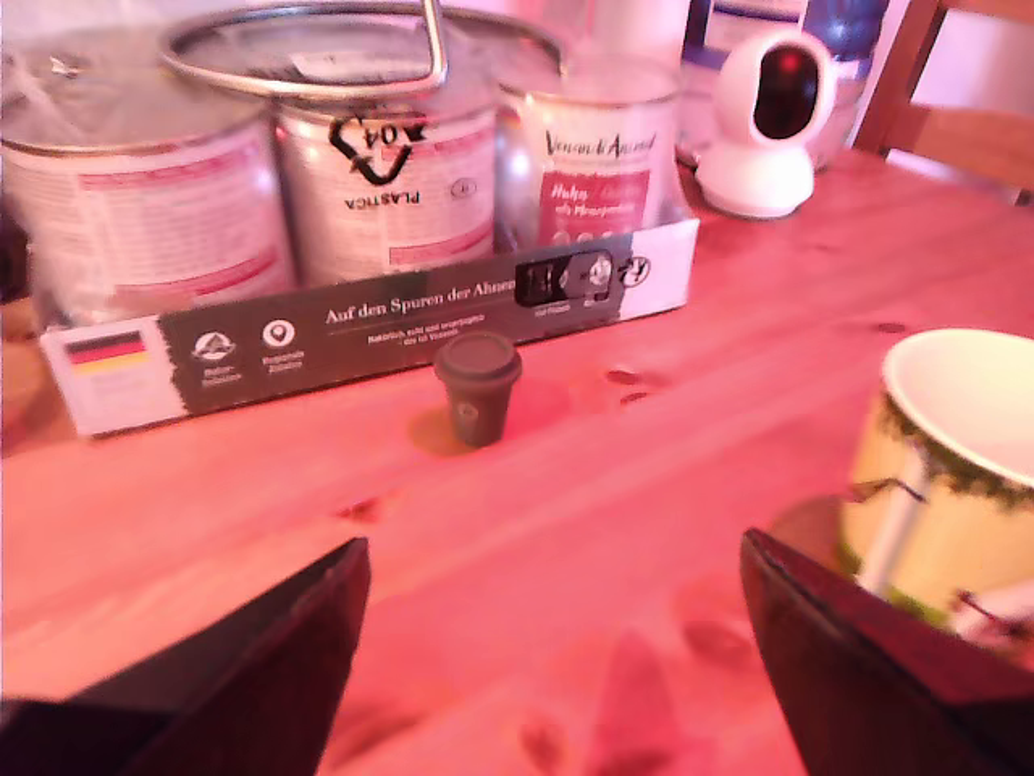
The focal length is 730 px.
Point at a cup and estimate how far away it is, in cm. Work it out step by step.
Location: (479, 362)
Endpoints: (468, 334), (500, 437)
Span in pixels = sqrt((500 - 468)**2 + (437 - 334)**2) = 108 px
Physical span ~ 4.7 cm
Depth = focal length * physical span / span in pixels = 730 * 4.7 / 108 = 31.8 cm
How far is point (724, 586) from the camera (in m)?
0.257
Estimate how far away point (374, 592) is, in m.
0.250
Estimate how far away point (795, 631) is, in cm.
10.3
